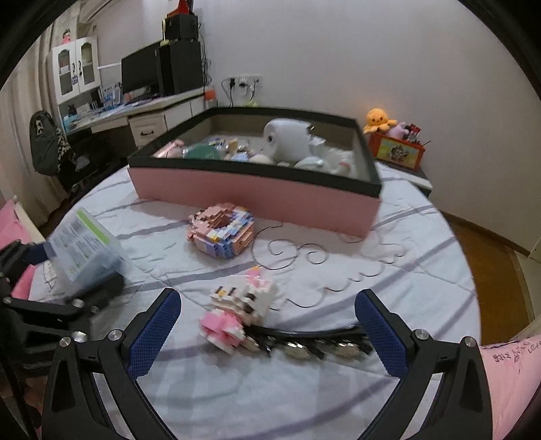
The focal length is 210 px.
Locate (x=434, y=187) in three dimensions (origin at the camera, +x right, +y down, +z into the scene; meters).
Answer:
(1.247, -0.335, 1.152)

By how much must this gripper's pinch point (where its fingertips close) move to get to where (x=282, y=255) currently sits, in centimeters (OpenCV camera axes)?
(1.2, -1.7, 4.1)

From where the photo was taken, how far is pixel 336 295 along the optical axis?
0.466ft

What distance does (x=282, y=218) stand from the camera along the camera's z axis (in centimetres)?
19.6

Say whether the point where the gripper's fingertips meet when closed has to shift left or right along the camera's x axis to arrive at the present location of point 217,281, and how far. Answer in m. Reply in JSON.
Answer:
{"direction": "left", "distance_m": 0.038}

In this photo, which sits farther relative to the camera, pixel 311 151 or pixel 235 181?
pixel 311 151

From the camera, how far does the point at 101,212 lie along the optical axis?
8.34 inches

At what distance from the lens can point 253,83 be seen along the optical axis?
109.7 centimetres

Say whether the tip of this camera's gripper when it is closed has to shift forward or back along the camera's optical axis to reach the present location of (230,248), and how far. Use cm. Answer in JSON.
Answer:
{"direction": "forward", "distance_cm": 3.5}

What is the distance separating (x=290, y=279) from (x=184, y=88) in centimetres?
133.6

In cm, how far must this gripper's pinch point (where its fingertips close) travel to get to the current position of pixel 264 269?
3.2

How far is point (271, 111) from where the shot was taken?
333 mm

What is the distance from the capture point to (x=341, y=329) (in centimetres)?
11.6

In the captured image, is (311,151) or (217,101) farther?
(217,101)

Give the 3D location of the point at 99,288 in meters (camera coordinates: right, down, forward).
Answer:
(-0.109, 0.036, 0.100)

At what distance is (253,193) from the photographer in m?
0.186

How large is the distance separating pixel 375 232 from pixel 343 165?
0.073 meters

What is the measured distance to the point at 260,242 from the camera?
18.0 centimetres

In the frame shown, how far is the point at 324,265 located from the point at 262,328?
7.2 centimetres

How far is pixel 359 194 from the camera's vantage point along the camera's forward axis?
15.7cm

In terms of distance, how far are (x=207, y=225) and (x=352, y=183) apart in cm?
12.3

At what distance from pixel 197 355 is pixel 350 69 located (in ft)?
4.533

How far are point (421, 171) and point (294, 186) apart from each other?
1.256 metres

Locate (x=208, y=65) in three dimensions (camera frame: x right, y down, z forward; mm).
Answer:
(-397, -1138, 1051)

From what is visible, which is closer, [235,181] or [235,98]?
[235,181]

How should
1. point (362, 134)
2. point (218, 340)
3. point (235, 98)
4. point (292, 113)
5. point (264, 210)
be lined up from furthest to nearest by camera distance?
point (235, 98) > point (292, 113) > point (362, 134) > point (264, 210) > point (218, 340)

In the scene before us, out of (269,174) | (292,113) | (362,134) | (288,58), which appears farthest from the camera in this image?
(288,58)
